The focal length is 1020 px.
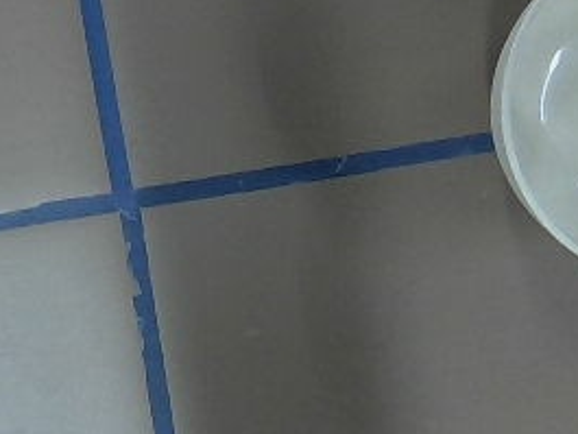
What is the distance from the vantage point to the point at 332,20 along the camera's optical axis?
47.8 centimetres

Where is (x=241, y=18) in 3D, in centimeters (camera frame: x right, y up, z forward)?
(-2.2, 9.1, 47.1)

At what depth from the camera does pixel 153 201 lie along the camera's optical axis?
48.0 centimetres

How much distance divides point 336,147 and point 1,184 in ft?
0.523

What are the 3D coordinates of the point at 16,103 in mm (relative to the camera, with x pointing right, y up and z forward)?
(-126, 53, 463)

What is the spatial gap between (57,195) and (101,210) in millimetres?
22

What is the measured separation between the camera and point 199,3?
1.533 feet

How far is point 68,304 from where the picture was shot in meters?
0.483

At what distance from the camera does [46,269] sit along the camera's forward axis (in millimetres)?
478

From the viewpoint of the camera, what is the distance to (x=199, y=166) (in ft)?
1.577

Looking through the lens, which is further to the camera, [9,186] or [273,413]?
[273,413]

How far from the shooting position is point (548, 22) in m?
0.481

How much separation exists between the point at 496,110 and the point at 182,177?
0.145 metres

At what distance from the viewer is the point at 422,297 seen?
20.02 inches

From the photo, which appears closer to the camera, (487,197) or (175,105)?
(175,105)

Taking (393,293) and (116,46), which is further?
(393,293)

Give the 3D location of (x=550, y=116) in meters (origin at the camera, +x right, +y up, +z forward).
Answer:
(0.122, 0.047, 0.499)

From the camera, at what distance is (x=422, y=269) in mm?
506

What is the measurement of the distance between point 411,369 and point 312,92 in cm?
14.6

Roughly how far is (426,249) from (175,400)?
14.2 cm
